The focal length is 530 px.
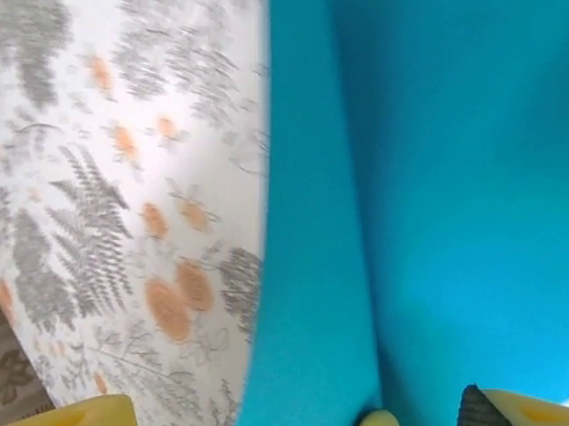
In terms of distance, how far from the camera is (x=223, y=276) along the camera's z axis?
248 mm

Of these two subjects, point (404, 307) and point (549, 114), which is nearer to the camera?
point (549, 114)

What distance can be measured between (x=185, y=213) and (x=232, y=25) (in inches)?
3.82

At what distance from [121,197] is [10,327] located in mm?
484

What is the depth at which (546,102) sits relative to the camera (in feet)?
0.403

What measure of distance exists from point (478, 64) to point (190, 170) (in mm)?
141

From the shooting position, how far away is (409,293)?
164 millimetres

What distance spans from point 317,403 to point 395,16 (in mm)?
107

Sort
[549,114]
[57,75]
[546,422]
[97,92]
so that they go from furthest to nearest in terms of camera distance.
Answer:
[57,75] > [97,92] > [549,114] > [546,422]

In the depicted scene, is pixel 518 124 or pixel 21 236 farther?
pixel 21 236

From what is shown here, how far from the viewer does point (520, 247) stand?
13.8 centimetres

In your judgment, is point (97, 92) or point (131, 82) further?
point (97, 92)

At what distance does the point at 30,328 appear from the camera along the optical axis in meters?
0.527

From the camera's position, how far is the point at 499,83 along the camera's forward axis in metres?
0.129

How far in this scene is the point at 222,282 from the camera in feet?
0.823

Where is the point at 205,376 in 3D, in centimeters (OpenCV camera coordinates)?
(-4.4, 9.1, 29.7)

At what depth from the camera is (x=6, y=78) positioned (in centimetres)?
35.1

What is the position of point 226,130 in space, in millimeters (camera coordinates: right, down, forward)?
(-23, -33, 211)

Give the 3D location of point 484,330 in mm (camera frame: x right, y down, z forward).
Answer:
(58, 34, 152)

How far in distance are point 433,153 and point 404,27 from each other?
35 mm

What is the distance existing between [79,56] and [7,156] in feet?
0.558

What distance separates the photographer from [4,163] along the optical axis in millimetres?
412

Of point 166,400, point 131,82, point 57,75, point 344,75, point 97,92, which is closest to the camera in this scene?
point 344,75
